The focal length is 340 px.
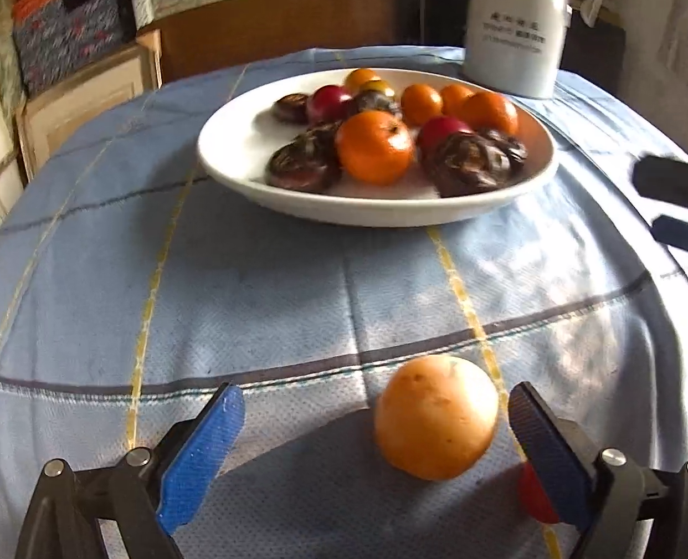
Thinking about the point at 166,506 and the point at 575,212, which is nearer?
the point at 166,506

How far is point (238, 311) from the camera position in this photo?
0.519ft

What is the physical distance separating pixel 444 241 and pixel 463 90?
0.544ft

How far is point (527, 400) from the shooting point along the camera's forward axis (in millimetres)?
89

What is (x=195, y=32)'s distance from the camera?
2.709ft

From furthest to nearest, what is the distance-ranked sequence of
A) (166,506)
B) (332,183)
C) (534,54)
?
1. (534,54)
2. (332,183)
3. (166,506)

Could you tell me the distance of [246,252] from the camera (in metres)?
0.184

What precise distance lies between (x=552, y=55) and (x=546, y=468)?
1.615ft

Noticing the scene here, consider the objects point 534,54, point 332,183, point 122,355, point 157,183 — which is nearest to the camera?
point 122,355

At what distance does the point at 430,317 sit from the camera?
150 millimetres

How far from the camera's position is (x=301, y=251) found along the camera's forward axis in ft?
0.595

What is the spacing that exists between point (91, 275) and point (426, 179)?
23.1cm

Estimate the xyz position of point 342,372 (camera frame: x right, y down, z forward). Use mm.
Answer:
(-1, 37, 135)

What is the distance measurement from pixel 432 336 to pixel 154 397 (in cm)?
12.8

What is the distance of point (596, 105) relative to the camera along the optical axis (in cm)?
36.7

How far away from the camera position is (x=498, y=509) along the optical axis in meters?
0.092

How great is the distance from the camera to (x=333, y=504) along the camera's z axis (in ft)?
0.327

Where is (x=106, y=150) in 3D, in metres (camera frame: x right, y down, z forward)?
(-0.290, -0.157, 0.317)

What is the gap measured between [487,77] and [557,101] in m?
0.116

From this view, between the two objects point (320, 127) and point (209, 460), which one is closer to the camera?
point (209, 460)

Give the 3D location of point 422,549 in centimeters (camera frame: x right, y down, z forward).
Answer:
(2.4, 9.1, 8.6)

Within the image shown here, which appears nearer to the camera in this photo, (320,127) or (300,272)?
(300,272)

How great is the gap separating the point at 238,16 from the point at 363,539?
1.252 m
